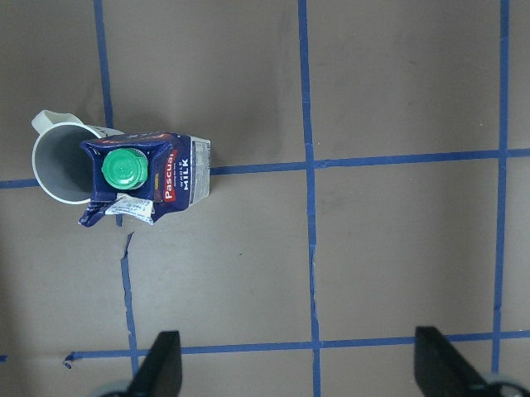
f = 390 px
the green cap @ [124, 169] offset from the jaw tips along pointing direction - 13.6 cm
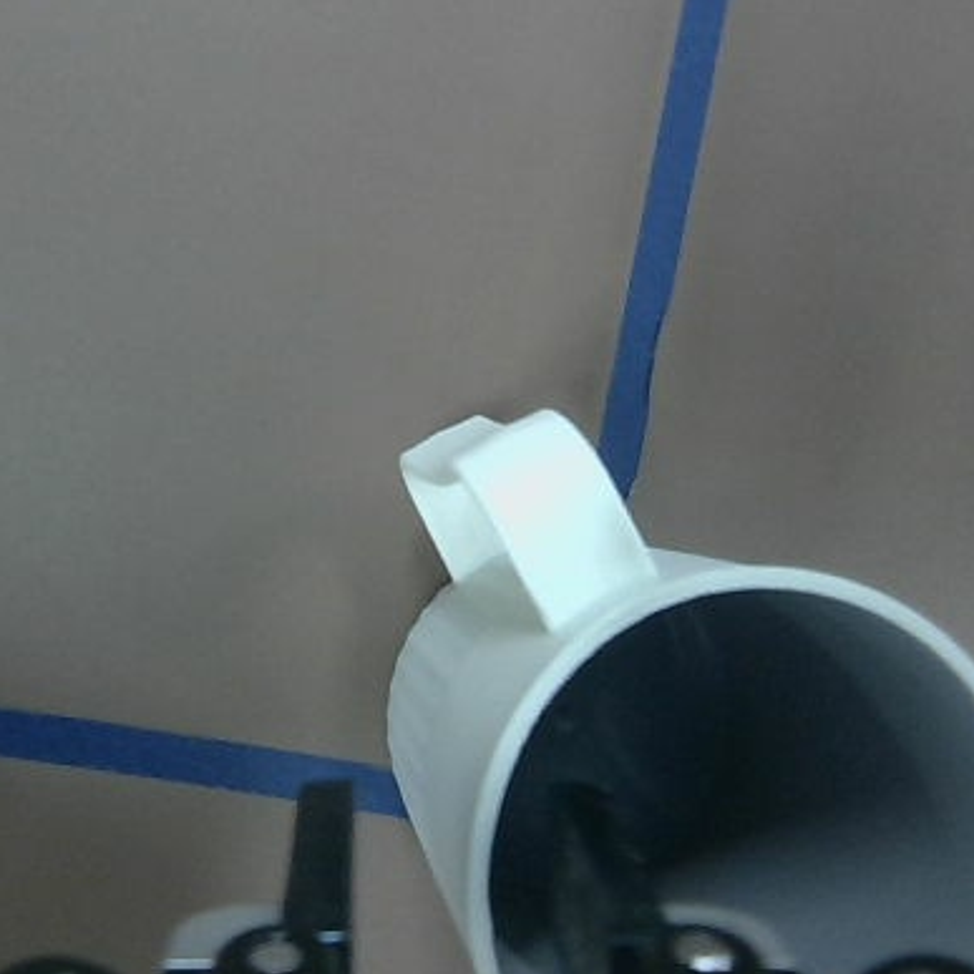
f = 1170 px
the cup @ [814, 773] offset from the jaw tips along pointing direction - 4.9 cm
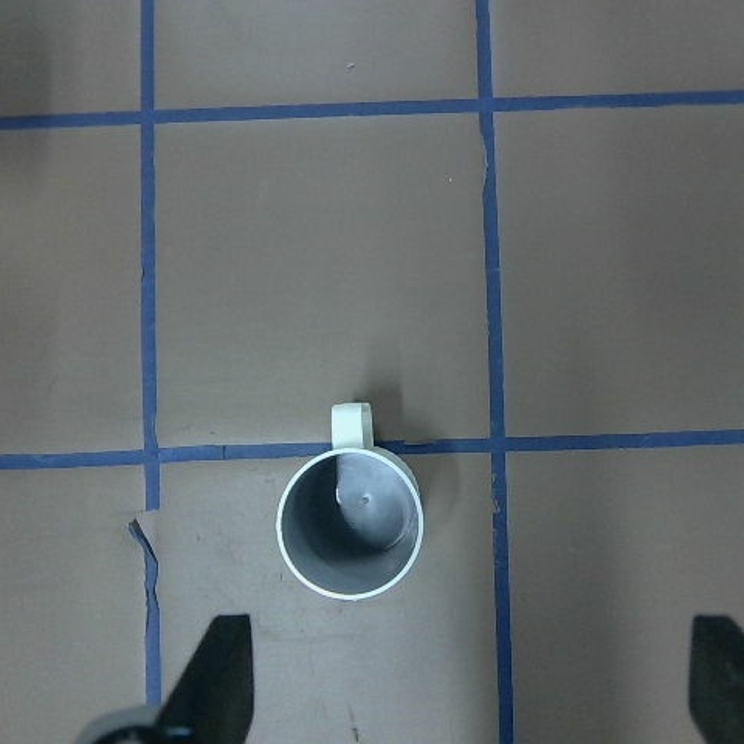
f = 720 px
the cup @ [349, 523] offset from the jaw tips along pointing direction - 32.8 cm
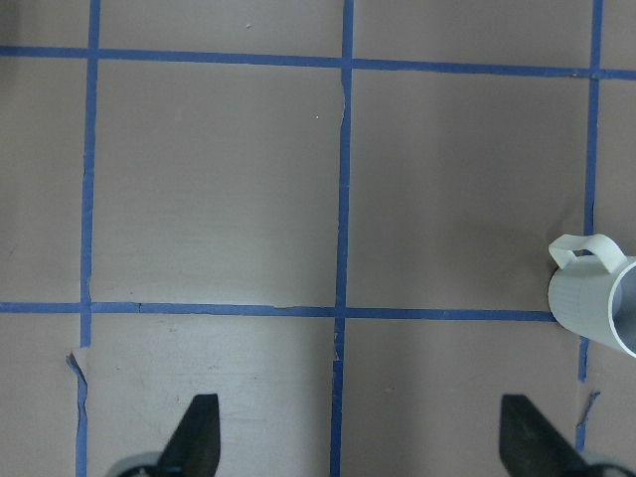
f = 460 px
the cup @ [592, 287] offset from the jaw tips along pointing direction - 22.3 cm
